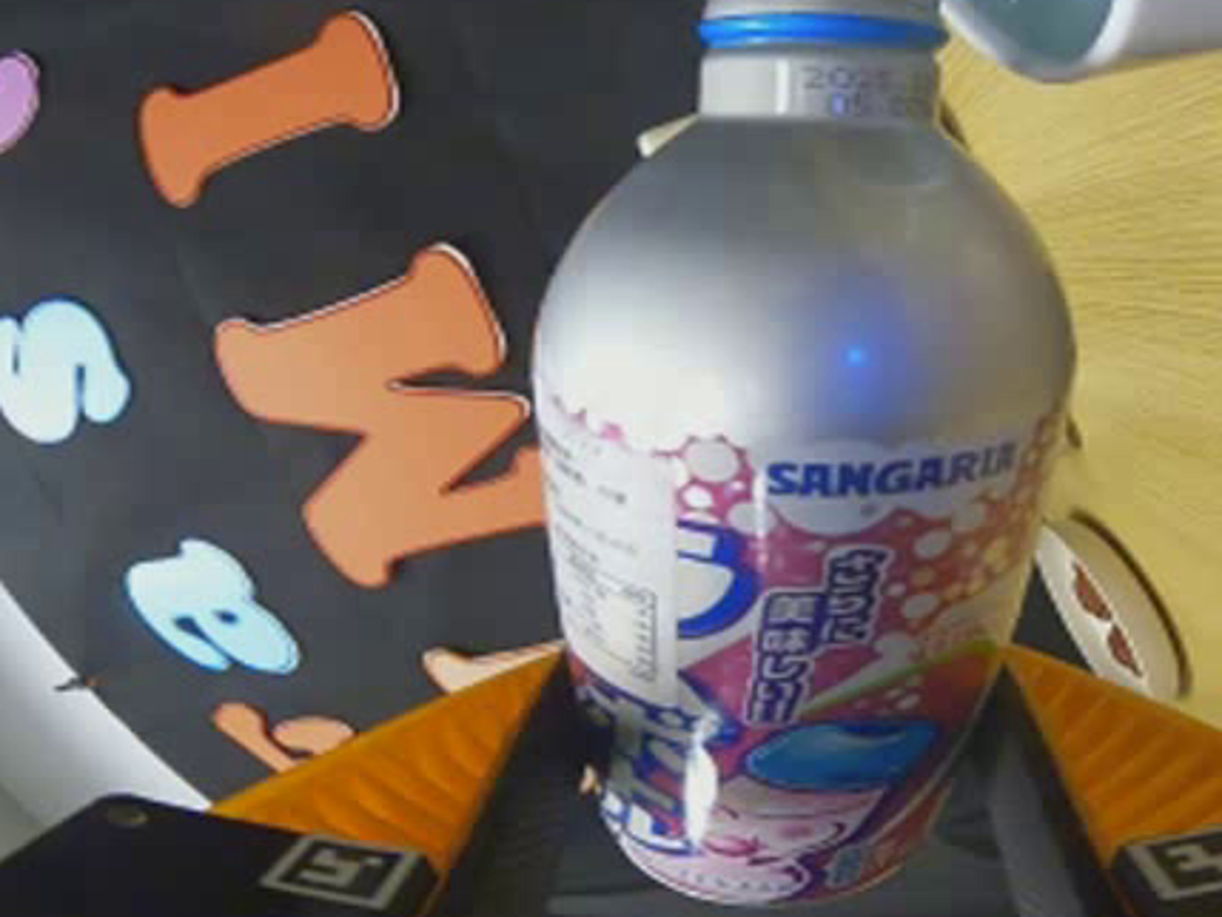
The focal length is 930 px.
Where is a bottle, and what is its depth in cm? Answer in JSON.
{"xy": [804, 337], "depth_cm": 8.8}
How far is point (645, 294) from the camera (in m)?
0.093
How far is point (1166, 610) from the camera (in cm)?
50.5
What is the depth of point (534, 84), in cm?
84.6
